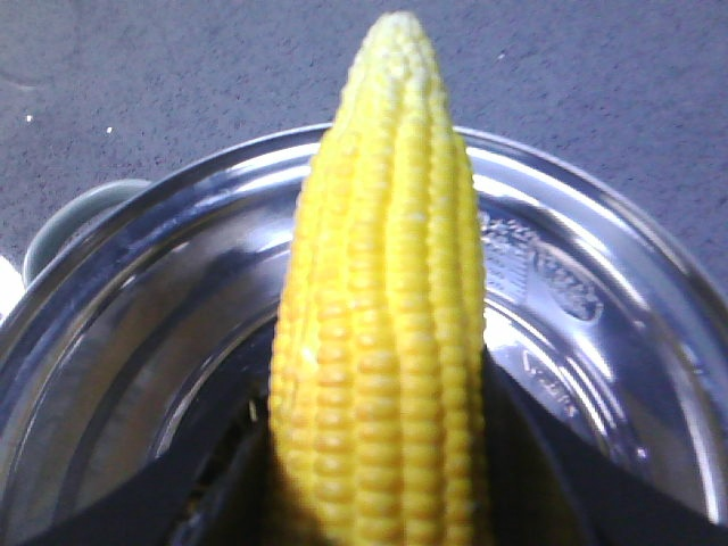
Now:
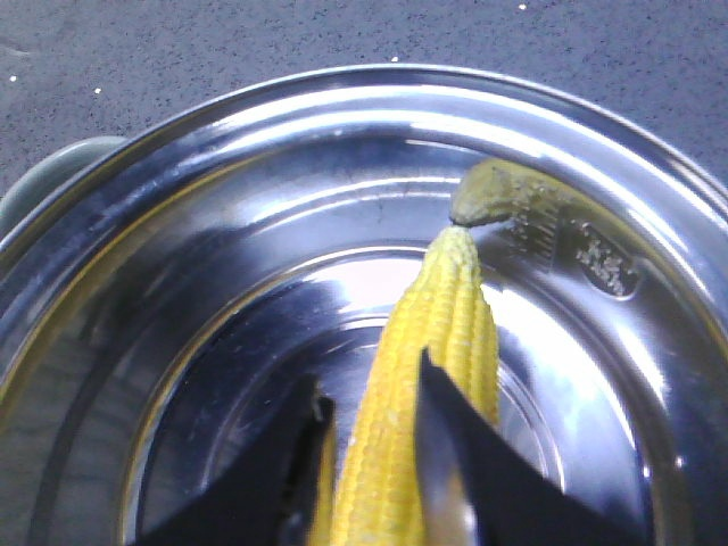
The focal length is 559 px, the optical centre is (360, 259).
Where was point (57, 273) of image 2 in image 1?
[88, 300]
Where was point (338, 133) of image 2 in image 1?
hidden
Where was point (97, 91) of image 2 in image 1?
[109, 130]
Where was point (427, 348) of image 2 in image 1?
moved
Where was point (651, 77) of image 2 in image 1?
[618, 121]
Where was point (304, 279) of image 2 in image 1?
hidden
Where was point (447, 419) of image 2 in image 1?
on the gripper
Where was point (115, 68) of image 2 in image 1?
[126, 110]
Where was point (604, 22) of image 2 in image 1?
[576, 70]
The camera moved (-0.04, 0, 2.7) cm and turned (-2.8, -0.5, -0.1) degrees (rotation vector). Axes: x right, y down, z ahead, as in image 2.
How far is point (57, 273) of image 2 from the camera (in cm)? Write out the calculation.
Same point in image 1: (88, 300)
Lens distortion: small
With the camera's turn undone = (88, 300) rotated by (2.8, 0.5, 0.1) degrees = (95, 272)
Shift in x = 95 - 57 = 38 px
Pixels from centre = 95 - 360 = -265 px
Depth = (focal length * move right - pixels from centre * move ahead) / shift = (559 * (-0.04) - (-265) * 2.7) / 38 = (-22.36 - (-715.5)) / 38 = 693.14 / 38 = 18.2 cm
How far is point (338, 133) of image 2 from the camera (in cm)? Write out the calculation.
Same point in image 1: hidden, so can't triangulate
Depth by eye ~ 18.8 cm
